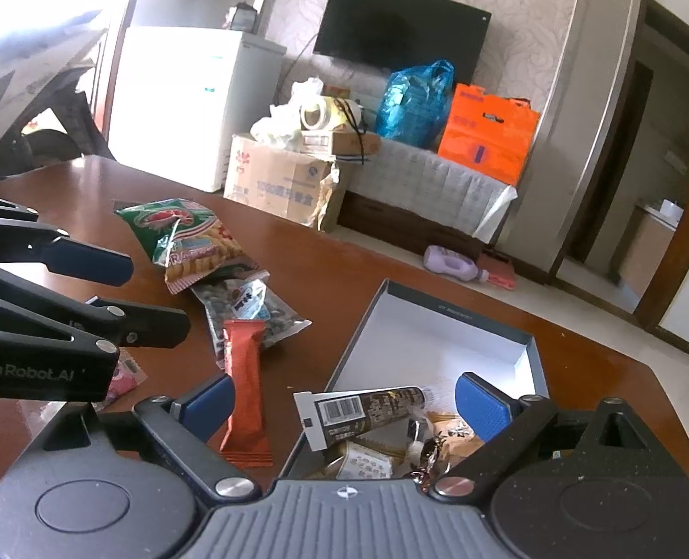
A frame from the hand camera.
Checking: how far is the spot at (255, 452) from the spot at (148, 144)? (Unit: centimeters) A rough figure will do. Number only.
206
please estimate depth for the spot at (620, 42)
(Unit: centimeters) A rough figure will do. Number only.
136
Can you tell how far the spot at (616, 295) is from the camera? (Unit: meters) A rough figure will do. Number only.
2.46
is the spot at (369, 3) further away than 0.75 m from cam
yes
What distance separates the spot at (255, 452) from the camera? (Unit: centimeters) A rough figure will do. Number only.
21
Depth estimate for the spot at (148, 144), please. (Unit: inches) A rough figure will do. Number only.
70
